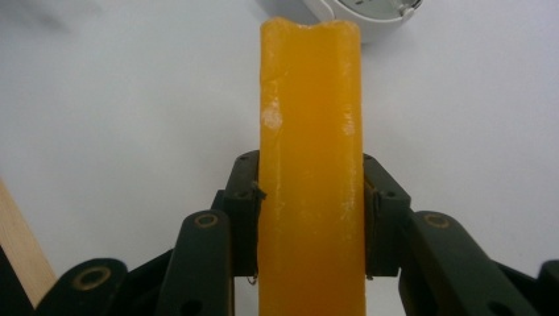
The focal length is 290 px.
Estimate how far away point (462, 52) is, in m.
0.243
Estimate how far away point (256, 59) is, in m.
0.233
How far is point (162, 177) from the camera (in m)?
0.209
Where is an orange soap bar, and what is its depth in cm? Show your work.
Position in the image: (311, 225)
Opposite edges: (260, 167), (361, 167)
Apparent size = 361 - 260 = 101 px
Physical size ~ 2.9 cm
Depth = focal length * physical size / apparent size = 290 * 2.9 / 101 = 8.3 cm
